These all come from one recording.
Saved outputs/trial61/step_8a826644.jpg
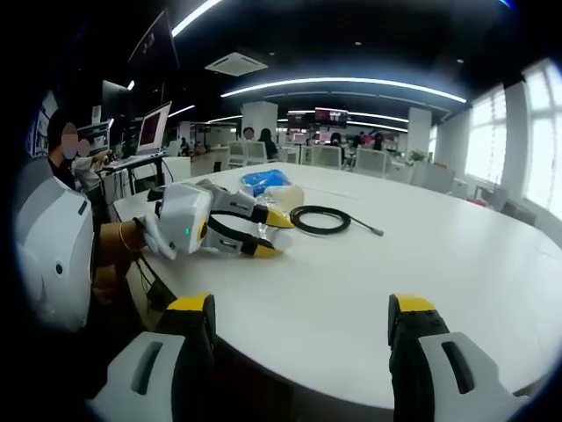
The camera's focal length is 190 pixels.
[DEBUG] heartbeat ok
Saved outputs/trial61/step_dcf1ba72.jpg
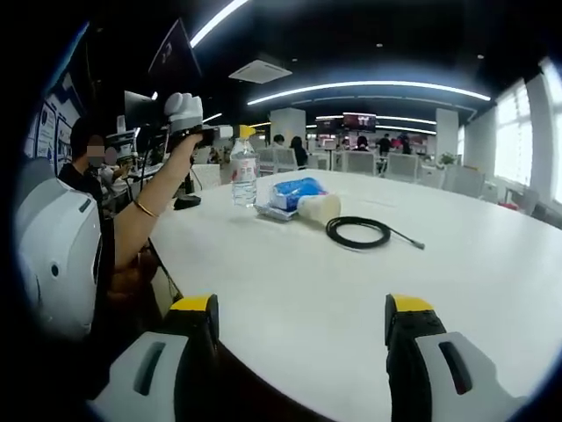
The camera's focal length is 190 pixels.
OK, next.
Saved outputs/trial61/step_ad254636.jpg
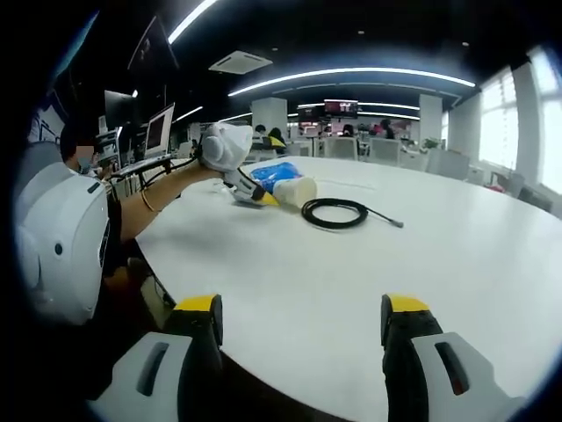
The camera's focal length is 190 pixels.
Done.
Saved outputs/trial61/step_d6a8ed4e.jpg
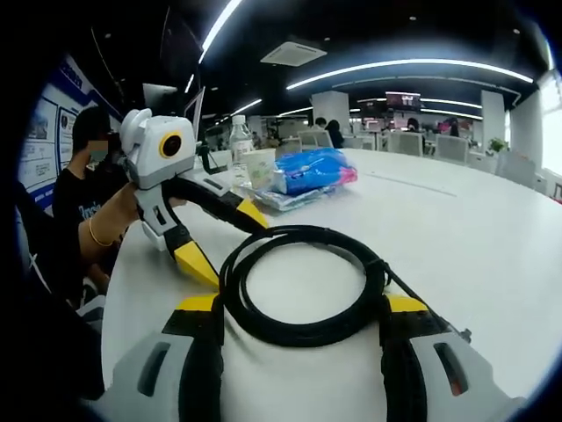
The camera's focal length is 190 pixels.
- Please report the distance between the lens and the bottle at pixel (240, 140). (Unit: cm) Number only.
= 40.1
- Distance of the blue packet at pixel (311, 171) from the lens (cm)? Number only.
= 30.2
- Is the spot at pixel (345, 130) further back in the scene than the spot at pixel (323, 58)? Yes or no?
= Yes.
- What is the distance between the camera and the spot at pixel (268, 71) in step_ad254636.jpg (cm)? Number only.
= 355.8
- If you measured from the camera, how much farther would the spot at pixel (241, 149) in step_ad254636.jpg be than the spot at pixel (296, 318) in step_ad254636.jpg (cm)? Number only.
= 9.0
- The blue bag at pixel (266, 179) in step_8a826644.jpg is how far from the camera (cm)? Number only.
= 50.5
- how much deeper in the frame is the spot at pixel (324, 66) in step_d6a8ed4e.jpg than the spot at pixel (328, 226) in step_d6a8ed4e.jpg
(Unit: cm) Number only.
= 314.4
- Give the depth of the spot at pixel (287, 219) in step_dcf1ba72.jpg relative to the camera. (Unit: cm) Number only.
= 43.4
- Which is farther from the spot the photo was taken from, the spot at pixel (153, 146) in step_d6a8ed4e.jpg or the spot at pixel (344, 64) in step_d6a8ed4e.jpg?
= spot at pixel (344, 64) in step_d6a8ed4e.jpg
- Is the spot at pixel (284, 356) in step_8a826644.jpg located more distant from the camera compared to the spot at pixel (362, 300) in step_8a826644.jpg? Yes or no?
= No.
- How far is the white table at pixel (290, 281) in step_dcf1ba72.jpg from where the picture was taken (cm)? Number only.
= 24.3
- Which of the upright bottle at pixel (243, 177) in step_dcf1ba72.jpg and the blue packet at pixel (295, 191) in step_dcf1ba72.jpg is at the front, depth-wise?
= upright bottle
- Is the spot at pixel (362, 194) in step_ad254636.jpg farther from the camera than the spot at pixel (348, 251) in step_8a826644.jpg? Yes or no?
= Yes.
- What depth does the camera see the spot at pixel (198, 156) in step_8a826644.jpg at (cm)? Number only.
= 488.7
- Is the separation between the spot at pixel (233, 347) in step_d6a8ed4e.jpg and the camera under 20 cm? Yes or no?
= Yes.
